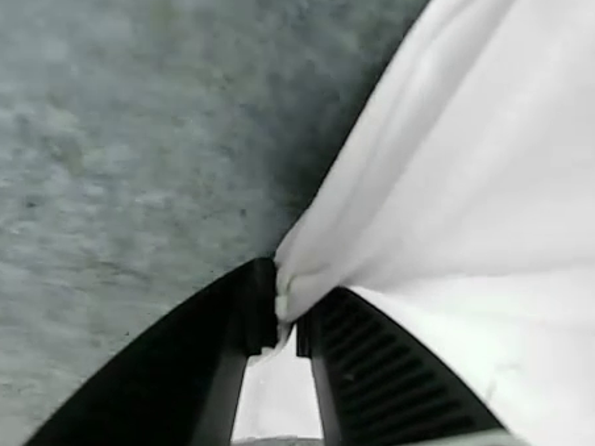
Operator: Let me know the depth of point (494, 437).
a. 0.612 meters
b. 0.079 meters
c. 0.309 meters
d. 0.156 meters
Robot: b
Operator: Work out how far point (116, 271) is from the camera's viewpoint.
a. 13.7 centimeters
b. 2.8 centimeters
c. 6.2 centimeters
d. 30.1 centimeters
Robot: a
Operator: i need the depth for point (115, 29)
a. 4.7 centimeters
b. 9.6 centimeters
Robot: b
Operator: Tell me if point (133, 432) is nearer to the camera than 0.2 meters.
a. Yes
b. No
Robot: a
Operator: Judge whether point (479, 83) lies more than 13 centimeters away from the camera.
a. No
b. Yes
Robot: a
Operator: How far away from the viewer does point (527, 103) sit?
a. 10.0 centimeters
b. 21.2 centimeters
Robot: a
